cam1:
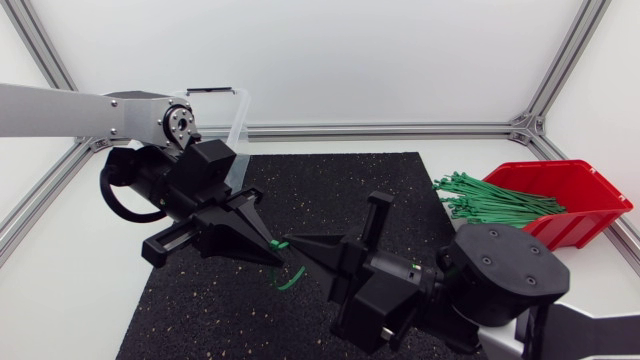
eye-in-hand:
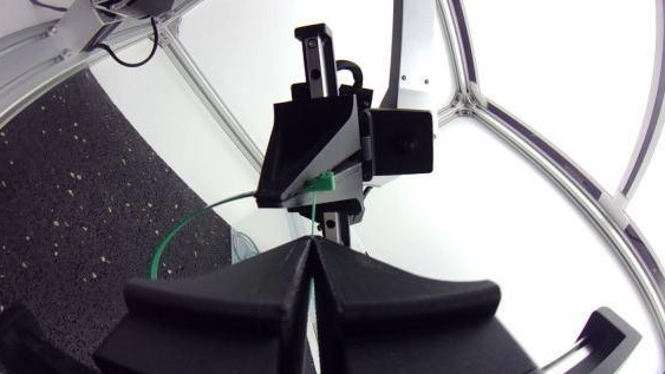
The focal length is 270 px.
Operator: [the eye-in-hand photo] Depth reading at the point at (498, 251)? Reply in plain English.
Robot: Along the camera's viewing axis, the point at (498, 251) is 22.3 in out.
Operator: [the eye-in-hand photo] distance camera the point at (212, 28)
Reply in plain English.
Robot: The distance between the lens and the point at (212, 28) is 21.4 in.
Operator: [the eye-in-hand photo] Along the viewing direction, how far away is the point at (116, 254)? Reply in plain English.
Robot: The distance from the camera to the point at (116, 254) is 7.5 in.
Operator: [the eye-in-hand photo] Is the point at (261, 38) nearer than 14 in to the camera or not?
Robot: no
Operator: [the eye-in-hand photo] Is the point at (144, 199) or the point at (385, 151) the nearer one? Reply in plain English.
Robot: Out of the point at (144, 199) and the point at (385, 151), closest to the camera is the point at (385, 151).
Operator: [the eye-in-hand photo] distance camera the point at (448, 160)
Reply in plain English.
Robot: In camera coordinates, the point at (448, 160) has a depth of 32.1 in.
